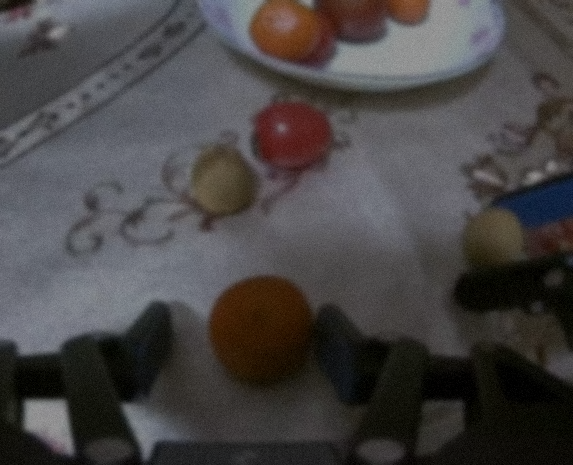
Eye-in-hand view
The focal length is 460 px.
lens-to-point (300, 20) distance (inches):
8
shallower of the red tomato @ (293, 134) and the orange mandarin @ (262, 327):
orange mandarin
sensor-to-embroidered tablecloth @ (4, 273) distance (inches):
7
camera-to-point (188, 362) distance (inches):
6
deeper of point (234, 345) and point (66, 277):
point (66, 277)
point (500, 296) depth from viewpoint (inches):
6
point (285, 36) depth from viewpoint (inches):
8
